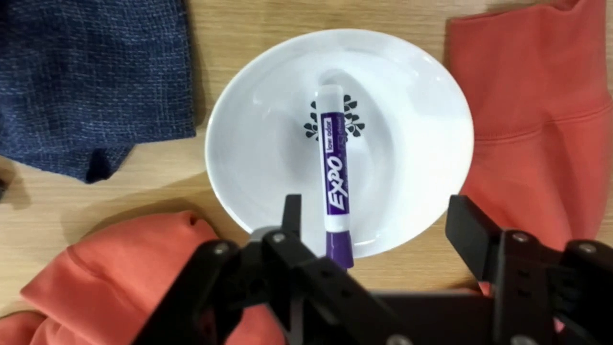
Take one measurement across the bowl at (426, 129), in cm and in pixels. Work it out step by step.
Actual size ≈ 14.3 cm
Edges: (218, 99), (463, 182)
Apparent size = √((463 − 218)² + (182 − 99)²) = 259 px
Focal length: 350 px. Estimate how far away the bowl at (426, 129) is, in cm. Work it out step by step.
Distance from the camera = focal length × actual size / apparent size = 350 × 14.3 / 259 = 19.3 cm
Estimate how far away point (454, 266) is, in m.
0.331
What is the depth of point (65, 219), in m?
0.302
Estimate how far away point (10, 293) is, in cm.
35.2
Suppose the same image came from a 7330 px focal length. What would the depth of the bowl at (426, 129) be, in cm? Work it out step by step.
Distance from the camera = focal length × actual size / apparent size = 7330 × 14.3 / 259 = 404.7 cm
